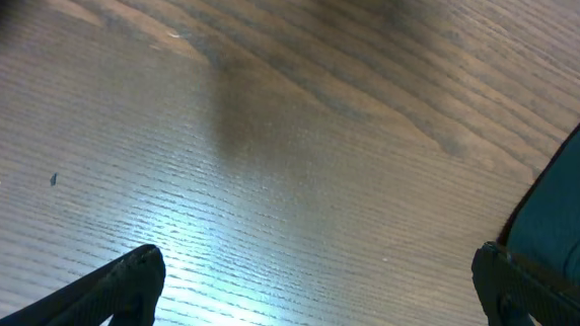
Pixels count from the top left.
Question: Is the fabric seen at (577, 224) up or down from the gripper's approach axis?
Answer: Down

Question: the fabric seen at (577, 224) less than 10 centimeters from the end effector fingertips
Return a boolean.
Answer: False

